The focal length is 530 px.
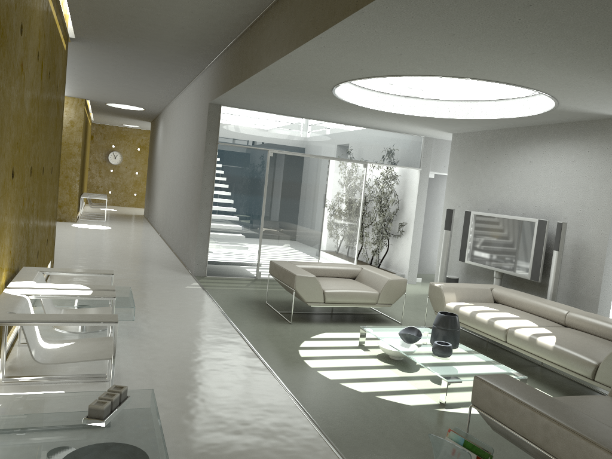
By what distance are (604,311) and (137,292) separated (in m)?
5.63

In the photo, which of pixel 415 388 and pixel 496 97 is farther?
pixel 496 97

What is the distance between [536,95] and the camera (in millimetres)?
6249

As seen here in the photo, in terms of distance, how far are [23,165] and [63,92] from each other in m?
3.55

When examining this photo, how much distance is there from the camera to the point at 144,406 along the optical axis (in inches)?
113

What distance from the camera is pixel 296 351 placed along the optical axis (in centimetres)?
505

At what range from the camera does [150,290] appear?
7041mm

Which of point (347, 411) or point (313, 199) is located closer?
point (347, 411)

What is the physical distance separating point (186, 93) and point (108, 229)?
478 cm

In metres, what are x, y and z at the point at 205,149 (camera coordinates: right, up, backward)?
(-1.55, 1.24, -8.20)

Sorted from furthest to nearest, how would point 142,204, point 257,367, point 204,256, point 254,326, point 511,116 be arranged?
point 142,204 → point 204,256 → point 511,116 → point 254,326 → point 257,367

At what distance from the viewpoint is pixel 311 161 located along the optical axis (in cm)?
879

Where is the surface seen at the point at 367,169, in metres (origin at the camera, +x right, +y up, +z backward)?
(1.34, 1.30, -11.51)

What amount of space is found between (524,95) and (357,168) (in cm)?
325

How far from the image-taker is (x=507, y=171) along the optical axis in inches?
296

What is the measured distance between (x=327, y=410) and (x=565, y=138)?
4842mm

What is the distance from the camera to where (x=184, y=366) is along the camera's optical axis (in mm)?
4365

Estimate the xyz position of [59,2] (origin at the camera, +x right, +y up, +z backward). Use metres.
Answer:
(-2.68, 2.48, -5.77)

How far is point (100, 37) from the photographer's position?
7.23m

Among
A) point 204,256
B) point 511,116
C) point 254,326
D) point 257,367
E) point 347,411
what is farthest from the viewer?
point 204,256

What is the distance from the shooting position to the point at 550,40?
3.55 metres

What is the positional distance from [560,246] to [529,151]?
1603mm

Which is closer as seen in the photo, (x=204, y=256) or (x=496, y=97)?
(x=496, y=97)
